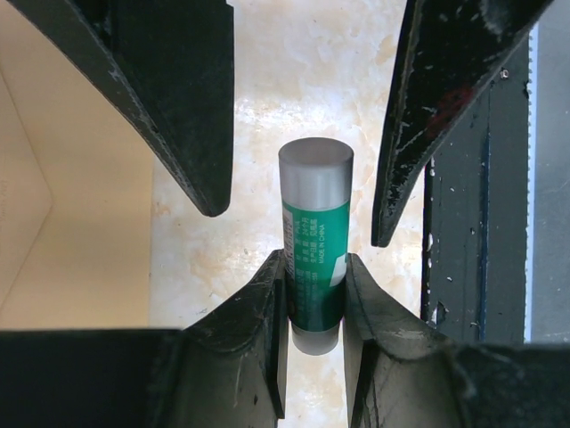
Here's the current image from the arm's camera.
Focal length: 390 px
<question>Identify whichever of point <449, 242> and point <72, 185> lies farther from the camera.</question>
<answer>Point <449, 242></answer>
<question>Is point <390, 158> more distant from the camera than 5 centimeters? Yes or no?</question>
<answer>Yes</answer>
<question>Which is at a greater distance from the camera, point <262, 213> or point <511, 130>?</question>
<answer>Point <511, 130></answer>
<question>Point <93, 205> — depth?</question>
<answer>Roughly 23.1 centimeters</answer>
<question>What's the z-distance of point <324, 33> from the camera?</question>
<answer>Roughly 28.5 centimeters</answer>
<question>Point <93, 205> to point <72, 185>, how far?</question>
<answer>Roughly 1.5 centimeters</answer>
